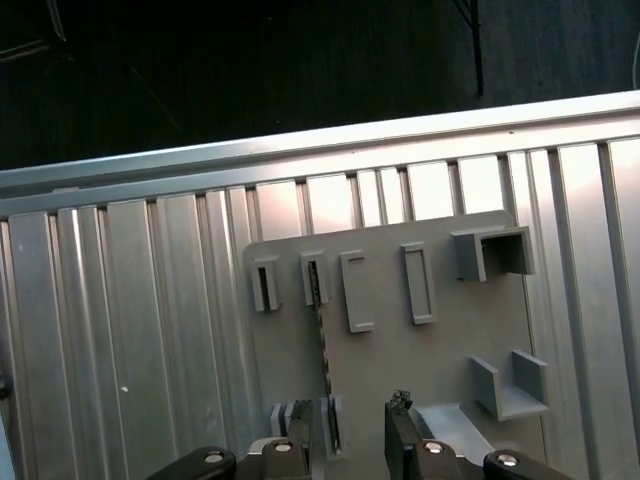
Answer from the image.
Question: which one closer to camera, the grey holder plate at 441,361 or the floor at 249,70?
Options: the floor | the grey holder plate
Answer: the grey holder plate

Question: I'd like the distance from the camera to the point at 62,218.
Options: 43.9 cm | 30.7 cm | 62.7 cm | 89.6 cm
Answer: 30.7 cm

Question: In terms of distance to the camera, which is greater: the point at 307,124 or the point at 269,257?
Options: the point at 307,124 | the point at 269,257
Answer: the point at 307,124

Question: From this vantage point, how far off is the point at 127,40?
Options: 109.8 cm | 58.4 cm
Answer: 109.8 cm

